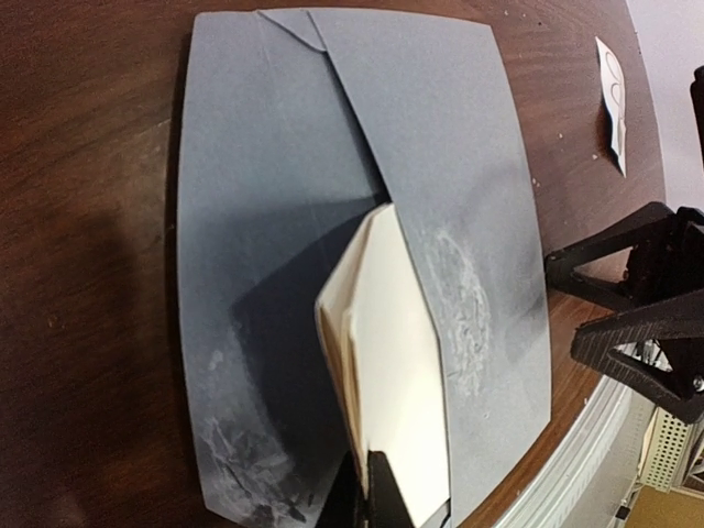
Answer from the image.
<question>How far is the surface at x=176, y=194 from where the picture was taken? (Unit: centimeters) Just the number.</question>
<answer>7.6</answer>
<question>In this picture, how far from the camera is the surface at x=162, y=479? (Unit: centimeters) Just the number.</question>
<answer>7.6</answer>
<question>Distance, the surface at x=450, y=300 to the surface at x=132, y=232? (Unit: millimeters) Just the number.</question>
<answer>99</answer>
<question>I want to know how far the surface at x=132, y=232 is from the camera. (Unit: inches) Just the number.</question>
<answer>2.8</answer>
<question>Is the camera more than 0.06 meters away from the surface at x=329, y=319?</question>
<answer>Yep.</answer>
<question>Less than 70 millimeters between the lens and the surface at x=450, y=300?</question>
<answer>Nope.</answer>
